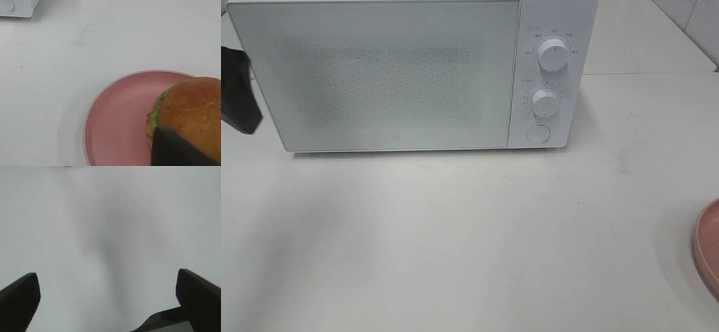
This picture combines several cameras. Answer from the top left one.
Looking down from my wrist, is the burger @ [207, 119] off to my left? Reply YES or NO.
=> NO
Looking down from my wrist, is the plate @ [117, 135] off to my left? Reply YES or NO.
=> NO
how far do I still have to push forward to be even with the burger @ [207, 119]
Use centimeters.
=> 13.7
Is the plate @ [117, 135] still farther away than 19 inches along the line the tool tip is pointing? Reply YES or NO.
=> NO
